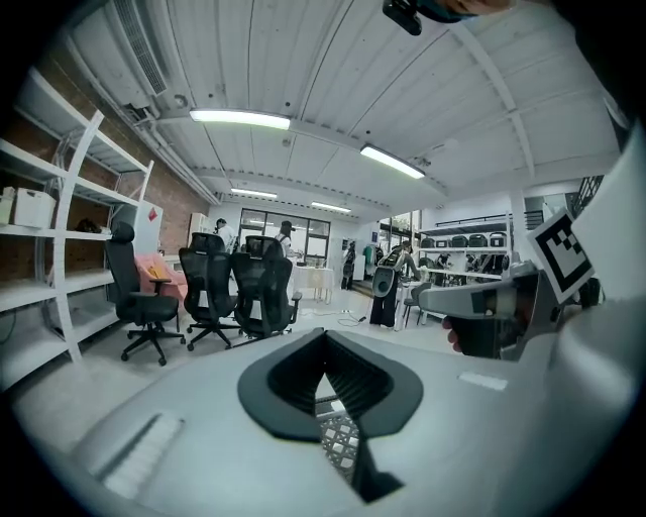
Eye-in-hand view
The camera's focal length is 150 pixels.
<question>Pixel 229,205 and the chairs at 248,294: distance in m? Roughly is fine.</question>
<answer>4.4 m</answer>
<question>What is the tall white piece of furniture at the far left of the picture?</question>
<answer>A shelving unit</answer>
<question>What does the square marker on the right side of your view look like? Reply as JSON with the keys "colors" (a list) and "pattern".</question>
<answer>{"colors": ["black", "white"], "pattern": "blocky pixel-like squares"}</answer>
<question>the depth at the chairs at 248,294 in m? Roughly is fine.</question>
<answer>1.2 m</answer>
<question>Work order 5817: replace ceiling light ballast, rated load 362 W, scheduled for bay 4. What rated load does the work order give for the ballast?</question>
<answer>362 W</answer>
<question>Camera distance of pixel 229,205 in m? Roughly is fine.</question>
<answer>4.3 m</answer>
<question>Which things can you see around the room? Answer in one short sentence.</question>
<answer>I can see office chairs, white shelves, ceiling lights, a brick wall and several people.</answer>
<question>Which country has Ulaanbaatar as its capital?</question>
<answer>Mongolia</answer>
